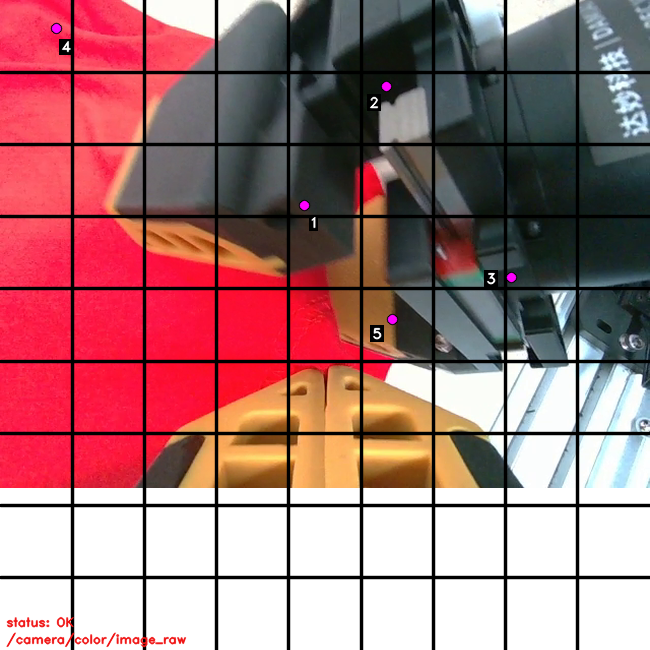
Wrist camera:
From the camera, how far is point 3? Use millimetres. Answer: 78 mm.
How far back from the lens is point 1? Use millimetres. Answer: 60 mm.
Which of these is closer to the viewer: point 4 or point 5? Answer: Point 5.
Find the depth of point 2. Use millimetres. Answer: 66 mm.
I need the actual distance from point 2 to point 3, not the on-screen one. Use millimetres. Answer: 44 mm.
